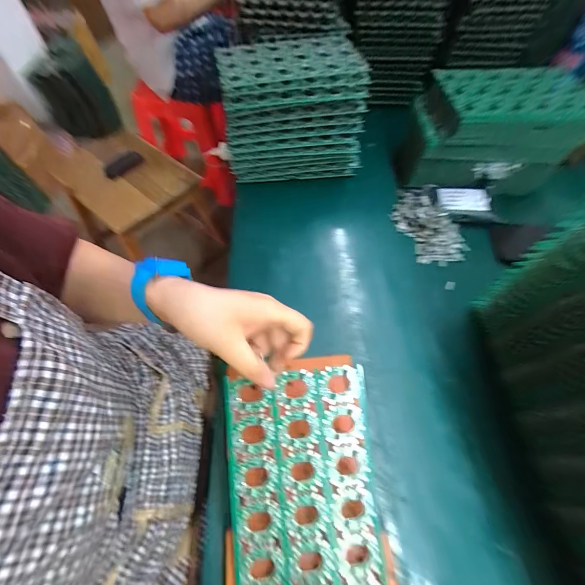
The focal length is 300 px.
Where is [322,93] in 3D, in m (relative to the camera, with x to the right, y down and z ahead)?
(0.043, -0.282, 0.426)

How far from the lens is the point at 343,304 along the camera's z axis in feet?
1.303

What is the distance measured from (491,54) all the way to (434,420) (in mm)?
715

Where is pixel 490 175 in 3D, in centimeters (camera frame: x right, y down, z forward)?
(30.6, -18.1, 46.5)

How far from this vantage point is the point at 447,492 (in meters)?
0.296

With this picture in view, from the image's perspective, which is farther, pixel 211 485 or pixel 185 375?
pixel 185 375

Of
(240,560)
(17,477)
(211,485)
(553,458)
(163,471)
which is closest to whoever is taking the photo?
(17,477)

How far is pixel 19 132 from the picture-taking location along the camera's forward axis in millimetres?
1197

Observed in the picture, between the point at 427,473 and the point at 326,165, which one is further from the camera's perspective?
the point at 326,165

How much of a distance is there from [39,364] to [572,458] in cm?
42.0

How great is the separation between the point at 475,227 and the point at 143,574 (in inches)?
23.64

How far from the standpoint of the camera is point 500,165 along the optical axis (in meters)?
0.454

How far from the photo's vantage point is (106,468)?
0.778ft

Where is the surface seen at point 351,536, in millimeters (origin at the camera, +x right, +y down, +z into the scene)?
(49, 203, 251)

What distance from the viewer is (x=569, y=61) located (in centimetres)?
47.5

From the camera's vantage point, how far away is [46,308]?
0.218m

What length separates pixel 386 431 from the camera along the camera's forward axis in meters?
0.320

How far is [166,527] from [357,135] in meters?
0.569

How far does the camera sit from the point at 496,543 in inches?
10.85

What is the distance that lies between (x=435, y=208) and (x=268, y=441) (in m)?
0.403

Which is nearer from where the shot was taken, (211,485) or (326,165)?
(211,485)

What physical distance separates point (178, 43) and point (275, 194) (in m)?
0.602

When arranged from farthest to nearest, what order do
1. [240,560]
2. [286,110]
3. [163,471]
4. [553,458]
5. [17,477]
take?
[286,110] → [163,471] → [553,458] → [240,560] → [17,477]
